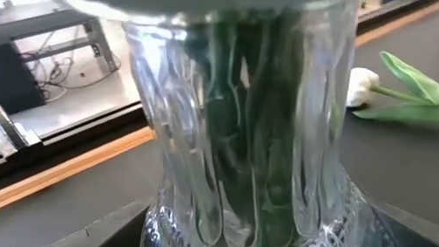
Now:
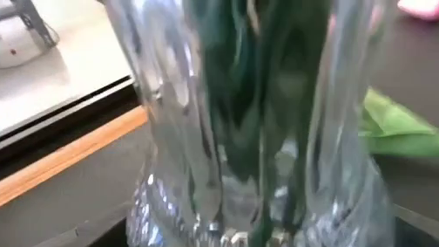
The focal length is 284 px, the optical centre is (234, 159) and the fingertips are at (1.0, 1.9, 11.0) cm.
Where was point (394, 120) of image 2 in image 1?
out of view
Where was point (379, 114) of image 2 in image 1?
[428, 90]
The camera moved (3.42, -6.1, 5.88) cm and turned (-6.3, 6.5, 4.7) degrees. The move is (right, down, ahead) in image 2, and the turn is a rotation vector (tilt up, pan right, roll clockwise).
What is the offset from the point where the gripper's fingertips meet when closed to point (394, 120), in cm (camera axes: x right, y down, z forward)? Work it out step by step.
In image 1: out of view, so can't triangulate
Estimated depth ≈ 16.7 cm
Right of the camera = (x − centre x) × depth / focal length = (394 − 234) × 16.7 / 284 = 9.4 cm
Down from the camera = (y − centre y) × depth / focal length = (120 − 159) × 16.7 / 284 = -2.3 cm
Offset = (right, down, depth) − fingertips = (9.4, -2.3, 16.7) − (1.0, 1.9, 11.0) = (8.4, -4.2, 5.7) cm
If I closed now, would that point be between the fingertips? no
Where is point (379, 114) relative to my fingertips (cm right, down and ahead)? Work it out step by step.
In image 1: (428, 90)
Lens distortion: small
Without the rotation = (428, 90) rotated by (6.3, -6.5, -4.7) degrees = (383, 48)
Shift in y = 48 − 114 = -66 px
Pixels from centre = 48 − 159 = -111 px
Depth = (focal length × move down − pixels from centre × move ahead) / shift = (284 × (-6.1) − (-111) × 5.88) / (-66) = (-1732.4 − (-652.68)) / (-66) = -1079.72 / (-66) = 16.4 cm
Right of the camera = (x − centre x) × depth / focal length = (379 − 234) × 16.4 / 284 = 8.4 cm
Down from the camera = (y − centre y) × depth / focal length = (114 − 159) × 16.4 / 284 = -2.6 cm
Offset = (right, down, depth) − fingertips = (8.4, -2.6, 16.4) − (1.0, 1.9, 11.0) = (7.4, -4.5, 5.4) cm
If I closed now, would that point be between the fingertips? no
